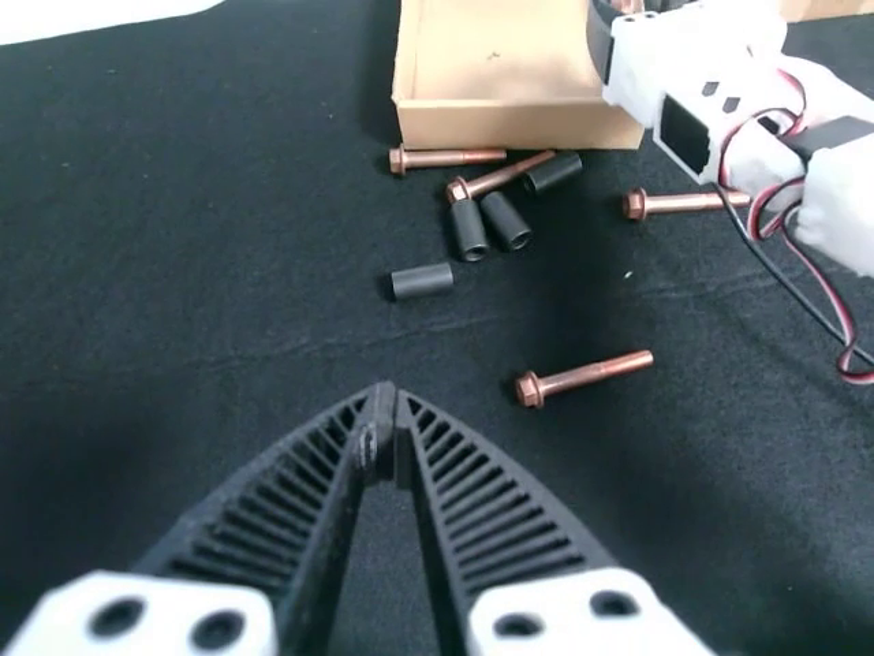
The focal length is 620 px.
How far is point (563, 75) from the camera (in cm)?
40.7
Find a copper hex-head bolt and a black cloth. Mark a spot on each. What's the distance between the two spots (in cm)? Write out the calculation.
Copper hex-head bolt: pixel (402, 157), depth ≈ 37.6 cm
Black cloth: pixel (208, 222), depth ≈ 37.4 cm
Gap in the image plane ≈ 12.3 cm
Depth gap = 37.6 - 37.4 = 0.2 cm
Distance = √(gap in the image plane² + depth gap²) = √(12.3² + 0.2²) = 12.3 cm
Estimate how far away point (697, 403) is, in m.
0.320
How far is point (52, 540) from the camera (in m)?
0.303
